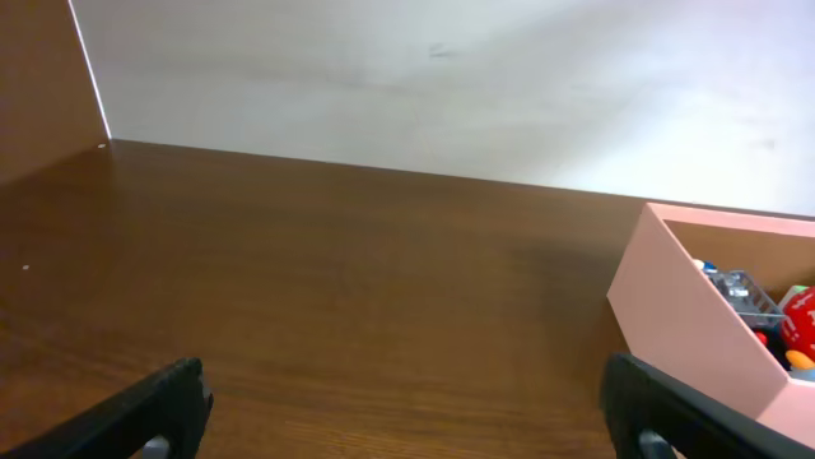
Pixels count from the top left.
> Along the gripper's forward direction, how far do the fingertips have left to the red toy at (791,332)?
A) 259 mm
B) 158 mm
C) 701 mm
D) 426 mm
B
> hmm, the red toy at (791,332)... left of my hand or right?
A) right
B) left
A
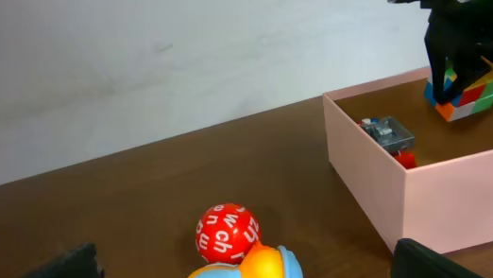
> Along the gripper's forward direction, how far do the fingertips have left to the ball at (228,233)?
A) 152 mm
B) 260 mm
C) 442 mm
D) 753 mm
A
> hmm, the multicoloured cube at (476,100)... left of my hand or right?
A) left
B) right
B
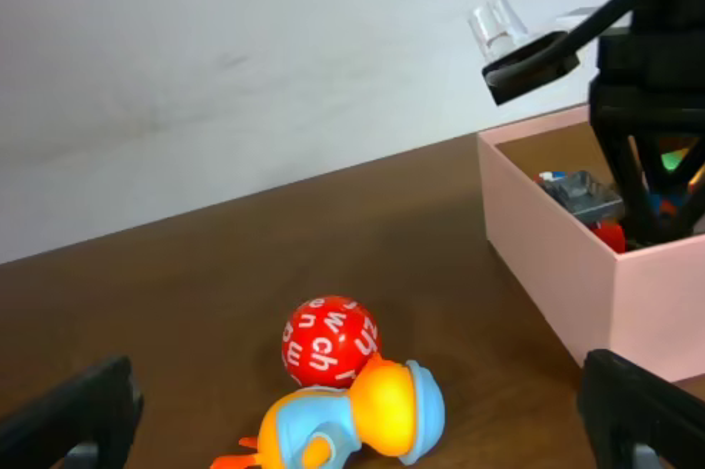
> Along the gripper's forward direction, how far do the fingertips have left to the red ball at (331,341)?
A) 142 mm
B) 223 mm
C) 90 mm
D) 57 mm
A
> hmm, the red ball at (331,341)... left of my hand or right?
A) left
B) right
A
